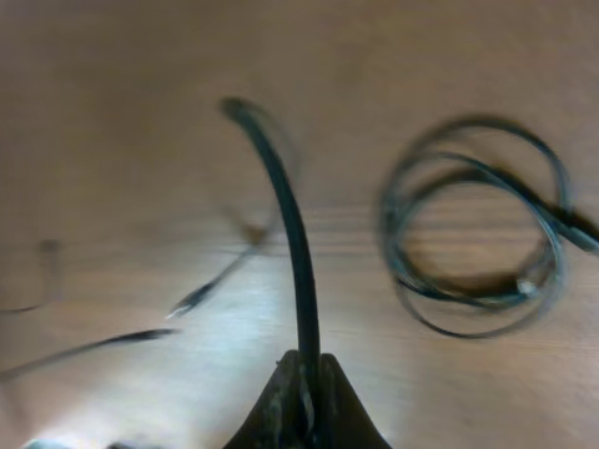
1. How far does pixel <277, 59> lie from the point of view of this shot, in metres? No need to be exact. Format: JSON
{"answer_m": 0.27}
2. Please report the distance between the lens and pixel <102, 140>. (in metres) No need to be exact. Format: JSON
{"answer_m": 0.39}
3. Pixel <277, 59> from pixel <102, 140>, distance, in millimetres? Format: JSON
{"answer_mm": 211}
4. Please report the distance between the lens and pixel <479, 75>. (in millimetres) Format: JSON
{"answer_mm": 211}
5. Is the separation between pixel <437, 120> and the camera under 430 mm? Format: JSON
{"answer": true}
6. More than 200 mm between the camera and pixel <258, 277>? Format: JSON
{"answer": true}
